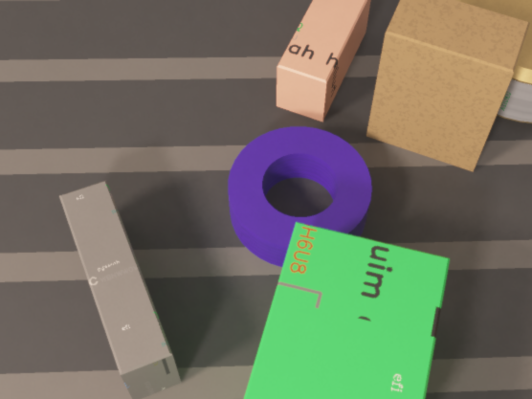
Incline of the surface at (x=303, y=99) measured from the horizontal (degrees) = 90
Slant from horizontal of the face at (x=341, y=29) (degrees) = 0
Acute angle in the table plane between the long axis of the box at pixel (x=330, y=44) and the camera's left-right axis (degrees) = 67
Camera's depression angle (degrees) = 59
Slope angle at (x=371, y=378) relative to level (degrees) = 0
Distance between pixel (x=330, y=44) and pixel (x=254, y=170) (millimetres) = 71
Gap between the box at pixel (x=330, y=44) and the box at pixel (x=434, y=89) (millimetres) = 22
